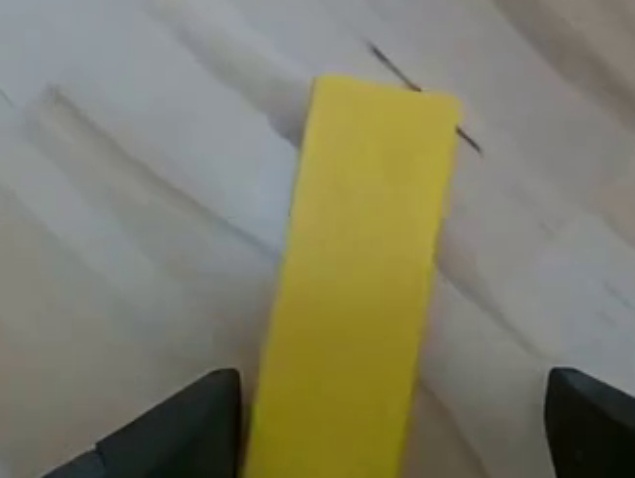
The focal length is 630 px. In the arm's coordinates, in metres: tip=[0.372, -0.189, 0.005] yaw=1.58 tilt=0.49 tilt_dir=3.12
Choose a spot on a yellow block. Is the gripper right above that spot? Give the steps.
Yellow block: at (332, 404)
Going straight down, the gripper lands at: (391, 396)
Gap right in the image ~ -0.010 m
Gap up in the image ~ -0.002 m
Image right, in the arm's axes = (cos(yaw), sin(yaw)) = (cos(1.58), sin(1.58)) = (-0.009, 1.000)
Image up, in the arm's axes = (-sin(yaw), cos(yaw)) = (-1.000, -0.009)
Move = gap right * image right + gap up * image up = -0.010 * (-0.009, 1.000) + (-0.002) * (-1.000, -0.009) = (0.002, -0.010) m
Goal = tip + move = (0.372, -0.189) + (0.002, -0.010) = (0.374, -0.199) m
Distance to move = sqrt(0.002**2 + (-0.010)**2) = 0.010 m
Lined up (within 0.02 m)? 0.010 < 0.02, so yes
